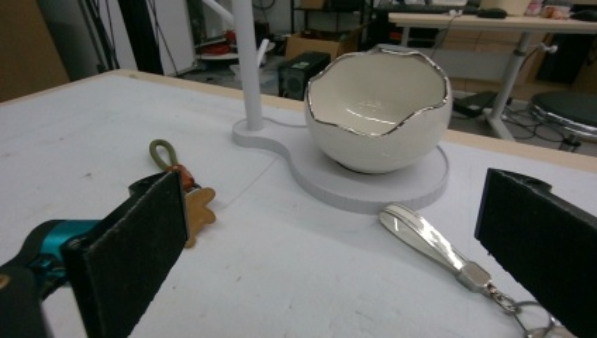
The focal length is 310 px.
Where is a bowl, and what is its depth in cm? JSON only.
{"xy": [378, 106], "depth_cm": 34.0}
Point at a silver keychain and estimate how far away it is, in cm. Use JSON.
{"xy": [430, 244], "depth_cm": 23.8}
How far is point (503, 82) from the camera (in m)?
1.625
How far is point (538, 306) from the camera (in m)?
0.202
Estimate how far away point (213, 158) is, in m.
0.352
